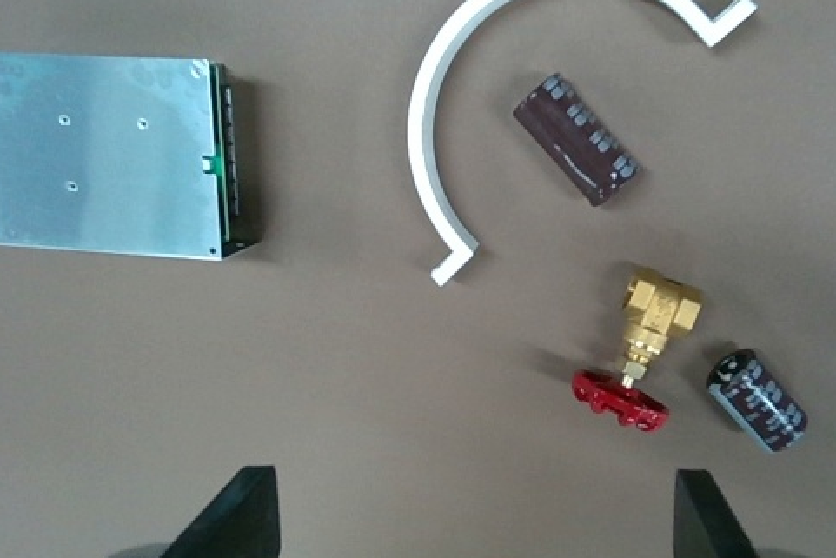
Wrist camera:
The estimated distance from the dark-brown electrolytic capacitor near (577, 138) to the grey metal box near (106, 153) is 23.2 cm.
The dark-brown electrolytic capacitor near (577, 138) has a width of 2.8 cm.
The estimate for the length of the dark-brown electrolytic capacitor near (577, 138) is 6.1 cm.
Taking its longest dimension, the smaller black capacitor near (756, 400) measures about 5.4 cm.
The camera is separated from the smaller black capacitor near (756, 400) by 33.5 cm.
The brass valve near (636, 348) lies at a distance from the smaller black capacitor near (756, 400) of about 6.6 cm.
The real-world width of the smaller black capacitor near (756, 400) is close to 3.1 cm.
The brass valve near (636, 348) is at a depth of 33.5 cm.
